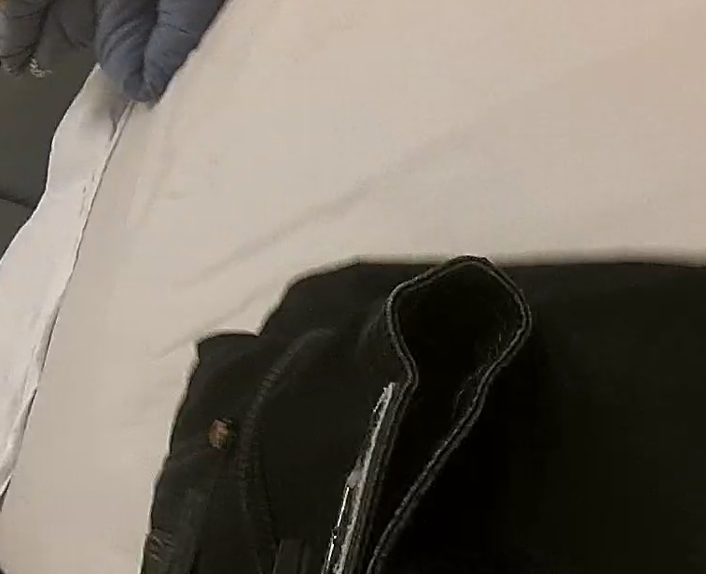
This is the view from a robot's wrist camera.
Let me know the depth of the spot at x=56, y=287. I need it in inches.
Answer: Roughly 46.4 in.
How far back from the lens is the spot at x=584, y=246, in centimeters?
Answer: 21.5 cm from the camera.
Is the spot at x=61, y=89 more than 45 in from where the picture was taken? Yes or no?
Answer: Yes
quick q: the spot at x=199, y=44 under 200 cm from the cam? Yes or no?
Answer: Yes
